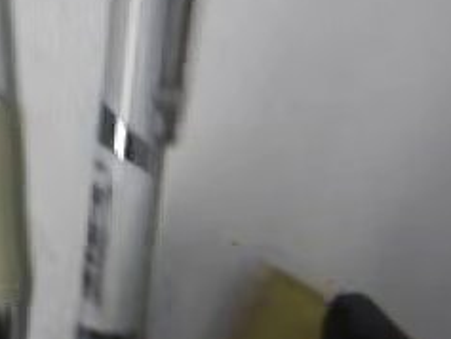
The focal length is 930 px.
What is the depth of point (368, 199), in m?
0.163
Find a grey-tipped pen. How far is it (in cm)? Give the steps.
Position in the image: (122, 195)
Edges: (89, 194), (161, 201)
Apparent span = sqrt((161 - 89)^2 + (201 - 194)^2) = 72 px
Actual span ≈ 1.3 cm
Distance = focal length * actual span / apparent span = 930 * 1.3 / 72 = 16.8 cm
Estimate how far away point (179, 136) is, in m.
0.165
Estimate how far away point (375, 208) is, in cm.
16.3
